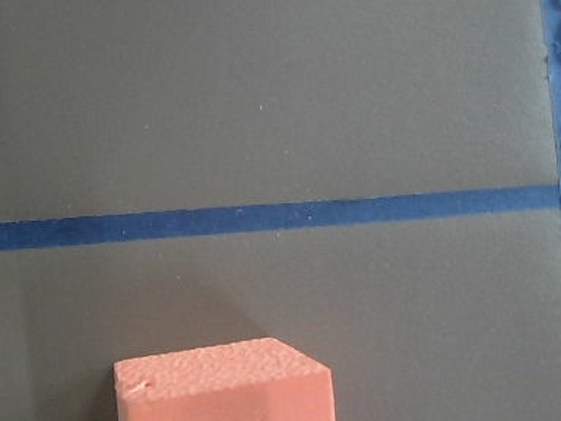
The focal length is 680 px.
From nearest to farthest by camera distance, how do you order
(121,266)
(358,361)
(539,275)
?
(121,266) → (358,361) → (539,275)

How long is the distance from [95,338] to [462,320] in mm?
141

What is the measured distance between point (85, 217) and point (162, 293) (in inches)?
1.51

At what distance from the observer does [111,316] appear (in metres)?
0.23

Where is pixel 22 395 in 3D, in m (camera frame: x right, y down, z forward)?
(-0.088, 0.063, 0.224)

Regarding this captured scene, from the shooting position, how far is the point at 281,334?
0.25m

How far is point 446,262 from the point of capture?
272mm

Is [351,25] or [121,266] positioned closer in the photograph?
[121,266]

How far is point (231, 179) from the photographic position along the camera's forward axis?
0.25 metres

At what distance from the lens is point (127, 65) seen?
238mm

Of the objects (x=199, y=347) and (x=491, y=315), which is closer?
(x=199, y=347)

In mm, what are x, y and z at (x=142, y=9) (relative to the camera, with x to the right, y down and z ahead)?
(-49, -72, 240)

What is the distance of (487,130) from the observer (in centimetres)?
27.9

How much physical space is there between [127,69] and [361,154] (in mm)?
93

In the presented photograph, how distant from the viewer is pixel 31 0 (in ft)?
0.75

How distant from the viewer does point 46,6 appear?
9.08 inches

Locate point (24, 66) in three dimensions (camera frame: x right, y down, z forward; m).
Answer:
(-0.089, -0.050, 0.228)

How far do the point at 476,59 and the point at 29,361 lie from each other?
0.20m

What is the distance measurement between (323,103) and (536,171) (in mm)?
93

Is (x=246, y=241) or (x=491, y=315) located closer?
(x=246, y=241)

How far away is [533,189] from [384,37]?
0.09 m

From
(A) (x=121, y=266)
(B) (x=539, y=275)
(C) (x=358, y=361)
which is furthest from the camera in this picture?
(B) (x=539, y=275)

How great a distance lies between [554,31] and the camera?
0.29 meters
